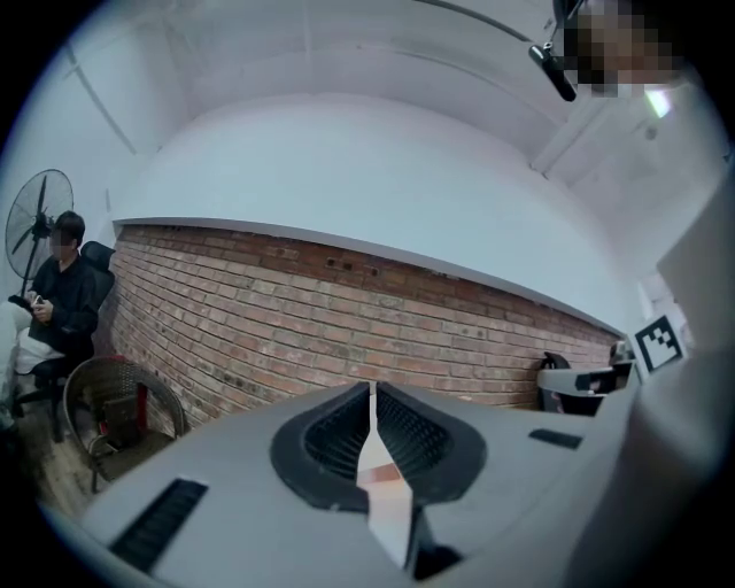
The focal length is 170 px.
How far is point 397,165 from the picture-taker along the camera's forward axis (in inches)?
30.14

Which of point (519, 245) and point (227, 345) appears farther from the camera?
point (519, 245)

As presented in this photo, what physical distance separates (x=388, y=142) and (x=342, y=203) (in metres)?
0.596

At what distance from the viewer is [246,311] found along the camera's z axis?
0.640 meters

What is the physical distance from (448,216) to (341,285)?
56.4 centimetres

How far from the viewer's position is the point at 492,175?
0.860m

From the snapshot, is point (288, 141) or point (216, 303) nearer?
point (216, 303)

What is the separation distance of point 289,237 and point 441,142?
1161 mm

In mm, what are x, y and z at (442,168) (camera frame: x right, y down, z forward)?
(412, -712, 804)

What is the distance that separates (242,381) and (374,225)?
2.689 feet

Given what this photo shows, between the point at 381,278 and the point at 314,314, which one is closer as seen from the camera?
the point at 314,314

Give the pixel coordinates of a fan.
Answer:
(41, 223)

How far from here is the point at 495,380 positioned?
64.5 cm

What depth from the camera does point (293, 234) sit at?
0.668 meters

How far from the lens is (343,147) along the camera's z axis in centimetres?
78.1

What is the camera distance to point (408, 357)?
0.652m

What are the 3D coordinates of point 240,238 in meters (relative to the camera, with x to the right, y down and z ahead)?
(-0.651, -0.283, 0.732)

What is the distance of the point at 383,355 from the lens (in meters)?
0.646
